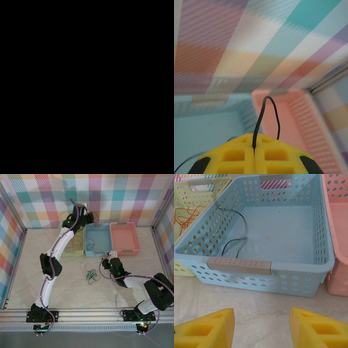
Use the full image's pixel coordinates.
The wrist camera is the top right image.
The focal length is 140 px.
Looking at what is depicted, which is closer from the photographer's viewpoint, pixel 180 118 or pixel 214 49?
pixel 214 49

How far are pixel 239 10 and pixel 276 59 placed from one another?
0.18 m

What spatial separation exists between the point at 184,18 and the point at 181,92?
0.22 m

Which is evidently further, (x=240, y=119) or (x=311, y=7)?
(x=240, y=119)

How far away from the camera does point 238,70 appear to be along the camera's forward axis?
36.7 cm

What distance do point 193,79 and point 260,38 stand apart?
18.4 centimetres

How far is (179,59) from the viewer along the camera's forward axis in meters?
0.27

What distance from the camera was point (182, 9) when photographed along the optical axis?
0.19 metres

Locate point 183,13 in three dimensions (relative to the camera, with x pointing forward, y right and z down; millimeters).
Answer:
(195, -110, -104)

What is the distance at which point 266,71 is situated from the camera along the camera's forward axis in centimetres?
42.1

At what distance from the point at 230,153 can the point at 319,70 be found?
542mm

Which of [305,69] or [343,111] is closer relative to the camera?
[305,69]

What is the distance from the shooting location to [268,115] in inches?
18.17

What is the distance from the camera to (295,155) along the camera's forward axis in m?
0.07

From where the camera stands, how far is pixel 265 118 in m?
0.45

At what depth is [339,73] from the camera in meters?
0.61

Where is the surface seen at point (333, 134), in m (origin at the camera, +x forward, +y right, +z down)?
(0.654, 0.327, 0.213)
